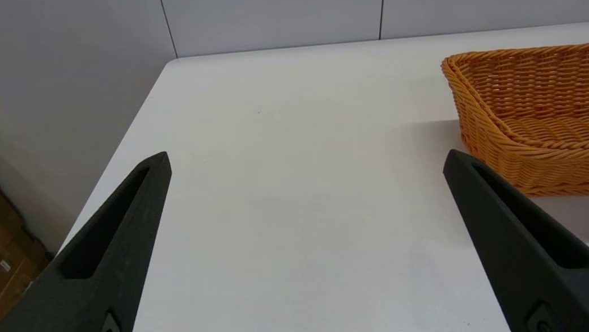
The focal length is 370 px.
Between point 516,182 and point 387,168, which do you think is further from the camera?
point 387,168

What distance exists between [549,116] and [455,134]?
0.406 ft

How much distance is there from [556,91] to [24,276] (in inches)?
50.99

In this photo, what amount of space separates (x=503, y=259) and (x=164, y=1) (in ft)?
2.286

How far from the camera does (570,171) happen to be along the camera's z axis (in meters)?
0.331

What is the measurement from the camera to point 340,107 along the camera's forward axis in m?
0.531

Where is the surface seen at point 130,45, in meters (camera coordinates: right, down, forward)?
(-0.311, -0.228, 0.691)

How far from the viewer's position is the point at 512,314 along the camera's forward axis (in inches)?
3.38

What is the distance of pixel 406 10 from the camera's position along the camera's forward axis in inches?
26.41

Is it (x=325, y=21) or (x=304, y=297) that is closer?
(x=304, y=297)

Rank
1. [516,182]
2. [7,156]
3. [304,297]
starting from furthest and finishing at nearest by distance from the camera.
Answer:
[7,156]
[516,182]
[304,297]

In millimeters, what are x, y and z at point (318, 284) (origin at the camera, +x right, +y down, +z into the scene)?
(21, 102, 313)

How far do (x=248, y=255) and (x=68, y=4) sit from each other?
0.594 metres

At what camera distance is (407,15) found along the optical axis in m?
0.677

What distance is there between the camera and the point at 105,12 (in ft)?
2.139

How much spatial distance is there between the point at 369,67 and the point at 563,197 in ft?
1.157

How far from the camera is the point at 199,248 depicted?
35.1cm

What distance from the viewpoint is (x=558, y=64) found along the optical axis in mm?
442

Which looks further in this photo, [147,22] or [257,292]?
[147,22]

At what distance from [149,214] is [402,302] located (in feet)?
0.832

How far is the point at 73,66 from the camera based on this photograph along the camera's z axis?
0.714 meters

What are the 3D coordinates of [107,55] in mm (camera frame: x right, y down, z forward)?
(-362, -213, 703)

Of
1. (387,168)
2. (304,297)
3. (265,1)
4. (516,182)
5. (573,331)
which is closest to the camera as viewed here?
(573,331)
